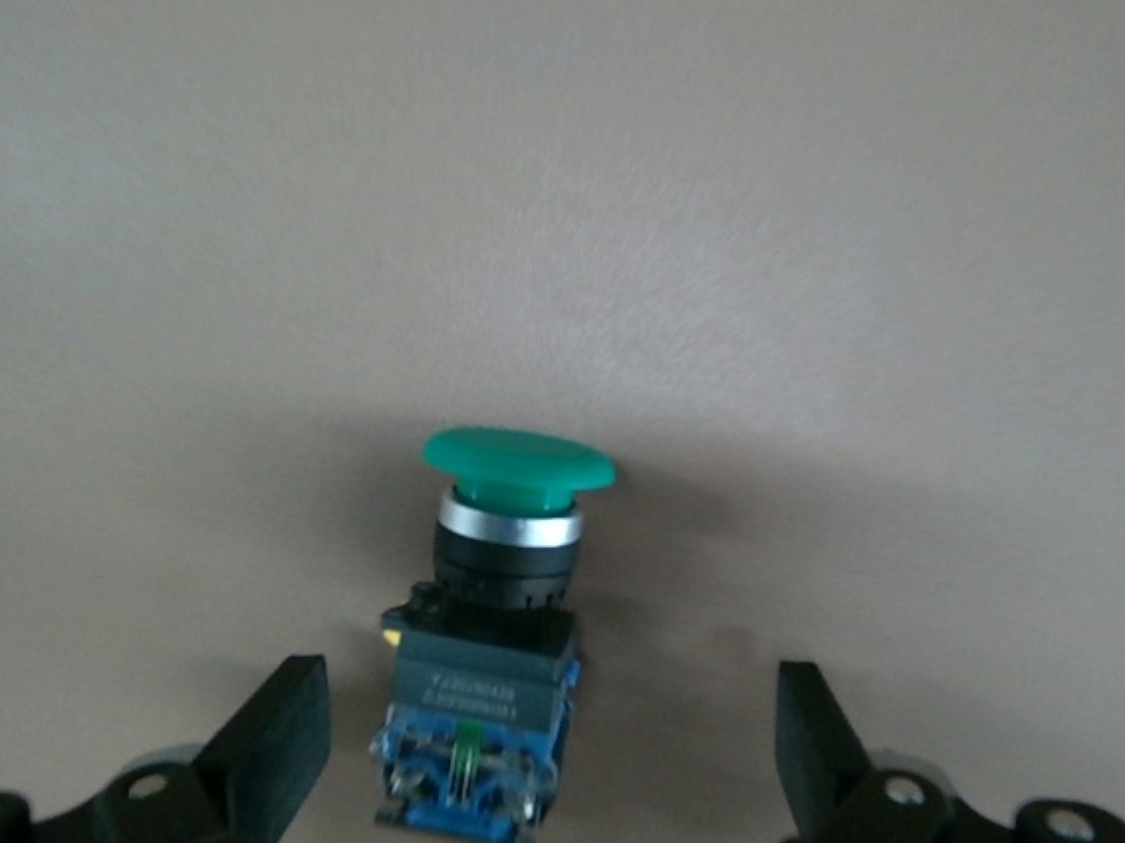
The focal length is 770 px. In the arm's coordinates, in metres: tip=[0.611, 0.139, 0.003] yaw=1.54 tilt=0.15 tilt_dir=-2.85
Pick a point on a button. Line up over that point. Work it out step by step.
Button: at (491, 596)
Spot straight below the gripper: (559, 681)
Error right in the image ≈ -0.011 m
Error up in the image ≈ 0.022 m
Image right, in the arm's axes = (cos(yaw), sin(yaw)) = (cos(1.54), sin(1.54)) = (0.031, 1.000)
Image up, in the arm's axes = (-sin(yaw), cos(yaw)) = (-1.000, 0.031)
Move = error right × image right + error up × image up = -0.011 × (0.031, 1.000) + 0.022 × (-1.000, 0.031) = (-0.022, -0.010) m
New position = tip + move = (0.611, 0.139) + (-0.022, -0.010) = (0.589, 0.129) m
Length of the move = √((-0.022)² + (-0.010)²) = 0.024 m
Lined up to begin with (within 0.02 m)? 0.024 ≥ 0.02, so no
